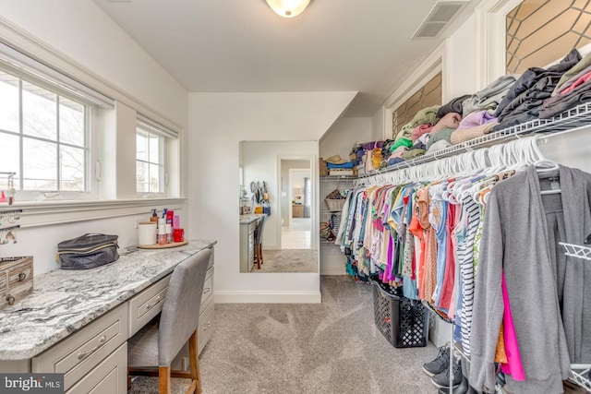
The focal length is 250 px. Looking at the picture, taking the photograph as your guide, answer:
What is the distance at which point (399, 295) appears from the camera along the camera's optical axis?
208cm

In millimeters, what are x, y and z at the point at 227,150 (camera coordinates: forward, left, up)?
(3041, 815, 555)

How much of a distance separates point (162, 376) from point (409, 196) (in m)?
1.71

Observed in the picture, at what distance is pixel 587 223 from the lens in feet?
2.74

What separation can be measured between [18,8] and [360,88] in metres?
2.67

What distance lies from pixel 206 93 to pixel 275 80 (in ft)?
3.01

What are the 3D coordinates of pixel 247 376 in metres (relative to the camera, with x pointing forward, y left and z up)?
(1.78, 0.34, -1.26)

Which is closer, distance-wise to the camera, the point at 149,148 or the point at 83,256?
the point at 83,256

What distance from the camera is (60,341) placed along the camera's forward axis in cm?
81

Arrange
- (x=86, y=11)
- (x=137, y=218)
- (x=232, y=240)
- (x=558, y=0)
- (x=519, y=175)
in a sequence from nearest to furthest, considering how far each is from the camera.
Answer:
1. (x=519, y=175)
2. (x=558, y=0)
3. (x=86, y=11)
4. (x=137, y=218)
5. (x=232, y=240)

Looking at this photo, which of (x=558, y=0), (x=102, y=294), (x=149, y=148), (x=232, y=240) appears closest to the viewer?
(x=102, y=294)

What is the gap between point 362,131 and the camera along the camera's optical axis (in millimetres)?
3943

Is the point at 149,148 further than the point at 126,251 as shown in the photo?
Yes

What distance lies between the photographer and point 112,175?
71.6 inches

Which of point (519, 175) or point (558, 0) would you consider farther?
point (558, 0)

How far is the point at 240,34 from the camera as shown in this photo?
193 cm

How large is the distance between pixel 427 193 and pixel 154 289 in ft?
5.15

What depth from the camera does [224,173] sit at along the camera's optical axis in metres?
3.05

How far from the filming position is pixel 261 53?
7.18ft

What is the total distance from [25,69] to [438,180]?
2227mm

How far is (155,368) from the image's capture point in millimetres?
1596

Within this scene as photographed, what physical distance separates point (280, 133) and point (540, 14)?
7.35 ft

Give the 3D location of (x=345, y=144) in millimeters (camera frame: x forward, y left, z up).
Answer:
(3945, -784, 820)
